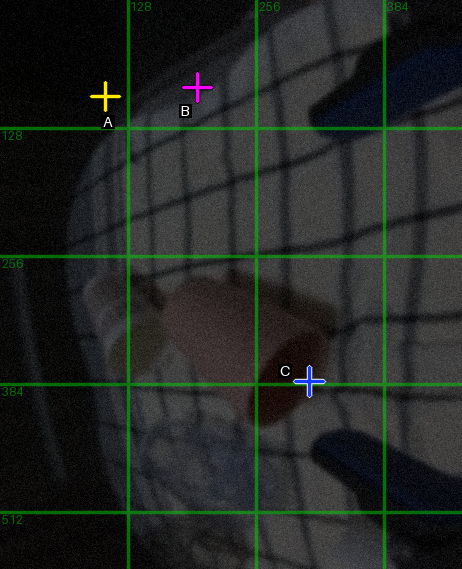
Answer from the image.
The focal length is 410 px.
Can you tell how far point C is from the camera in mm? Point C appears at a camera distance of 280 mm.
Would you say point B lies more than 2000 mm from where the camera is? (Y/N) N.
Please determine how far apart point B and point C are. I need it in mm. A string stretched from point B to point C would measure 884 mm.
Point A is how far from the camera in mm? The image puts point A at a depth of 987 mm.
